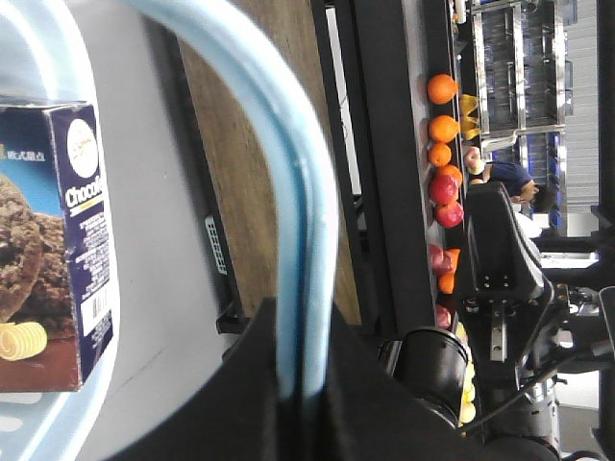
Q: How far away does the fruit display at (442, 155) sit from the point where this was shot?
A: approx. 153.1 centimetres
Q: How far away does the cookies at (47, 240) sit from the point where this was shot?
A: approx. 20.9 centimetres
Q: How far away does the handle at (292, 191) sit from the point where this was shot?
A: approx. 8.2 centimetres
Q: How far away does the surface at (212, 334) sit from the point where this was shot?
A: approx. 161.6 centimetres
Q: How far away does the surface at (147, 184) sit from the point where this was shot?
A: approx. 136.7 centimetres
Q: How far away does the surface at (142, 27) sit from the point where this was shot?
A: approx. 137.3 centimetres
